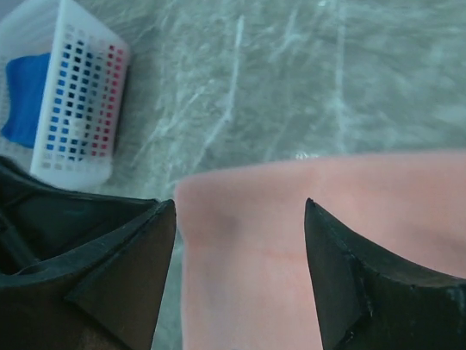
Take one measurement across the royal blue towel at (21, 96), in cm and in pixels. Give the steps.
Real span: about 14.2 cm
Edges: (14, 141), (29, 56)
Apparent span = sqrt((29 - 14)^2 + (141 - 56)^2) = 86 px
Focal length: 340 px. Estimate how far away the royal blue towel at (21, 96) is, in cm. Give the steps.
Depth = focal length * real span / apparent span = 340 * 14.2 / 86 = 56.1 cm
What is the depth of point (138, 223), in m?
0.113
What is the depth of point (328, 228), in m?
0.109
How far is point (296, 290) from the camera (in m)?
0.245
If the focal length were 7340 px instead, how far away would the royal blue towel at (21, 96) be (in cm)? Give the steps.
Depth = focal length * real span / apparent span = 7340 * 14.2 / 86 = 1212.0 cm
